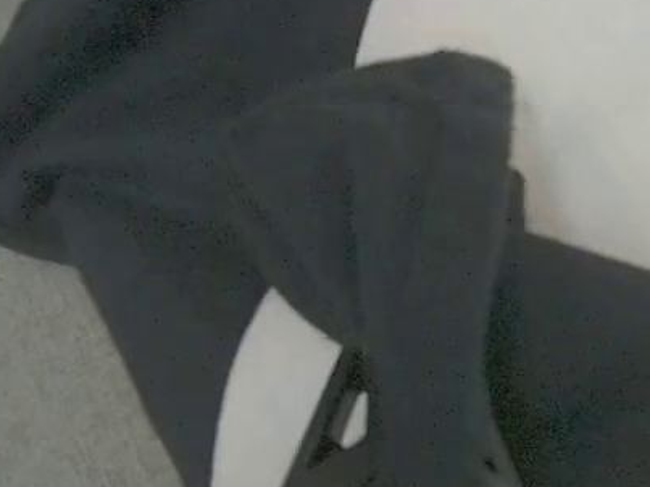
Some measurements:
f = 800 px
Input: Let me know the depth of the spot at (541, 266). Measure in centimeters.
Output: 11.1
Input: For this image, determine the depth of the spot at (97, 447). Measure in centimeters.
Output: 15.7
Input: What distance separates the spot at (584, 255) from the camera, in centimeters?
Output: 11.2
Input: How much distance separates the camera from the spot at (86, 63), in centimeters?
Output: 16.0
